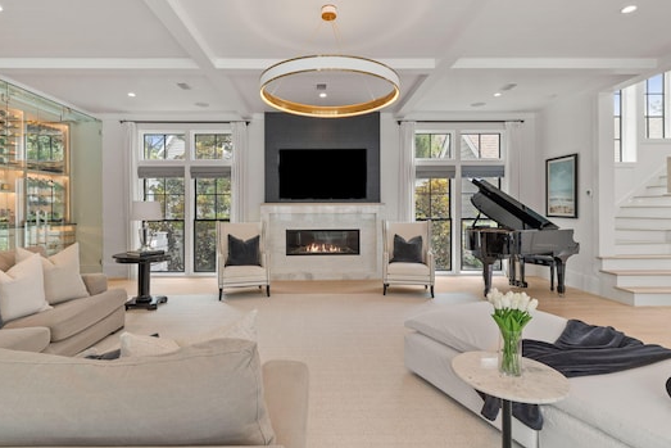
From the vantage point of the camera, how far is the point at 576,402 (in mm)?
1842

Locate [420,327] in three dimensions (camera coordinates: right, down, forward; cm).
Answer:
(62, 76, 296)

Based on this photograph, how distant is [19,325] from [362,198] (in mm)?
5321

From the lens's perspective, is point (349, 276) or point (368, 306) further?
point (349, 276)

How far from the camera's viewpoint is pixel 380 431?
7.52 feet

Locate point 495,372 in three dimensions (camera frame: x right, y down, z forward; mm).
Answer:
(715, 664, 1819)

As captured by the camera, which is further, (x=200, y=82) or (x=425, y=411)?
(x=200, y=82)

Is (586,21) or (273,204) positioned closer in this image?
(586,21)

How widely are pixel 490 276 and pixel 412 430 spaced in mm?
3990

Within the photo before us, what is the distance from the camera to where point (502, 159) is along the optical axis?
750cm

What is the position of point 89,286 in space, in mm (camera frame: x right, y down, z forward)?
(-2444, 620, 3849)

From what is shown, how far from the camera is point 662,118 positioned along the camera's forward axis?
731cm

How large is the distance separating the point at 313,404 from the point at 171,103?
552 cm

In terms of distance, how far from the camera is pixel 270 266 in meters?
6.39

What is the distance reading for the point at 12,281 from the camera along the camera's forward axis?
9.41 ft

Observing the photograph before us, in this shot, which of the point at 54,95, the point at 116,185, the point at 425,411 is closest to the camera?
the point at 425,411

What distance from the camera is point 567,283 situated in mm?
6510

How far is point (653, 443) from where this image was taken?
62.1 inches

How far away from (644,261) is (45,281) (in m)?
7.26

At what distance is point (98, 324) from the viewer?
3449mm

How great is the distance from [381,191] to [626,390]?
5669 mm

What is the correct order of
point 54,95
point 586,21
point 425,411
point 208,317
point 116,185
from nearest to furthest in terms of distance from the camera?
point 425,411, point 586,21, point 208,317, point 54,95, point 116,185

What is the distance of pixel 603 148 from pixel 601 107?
1.96ft
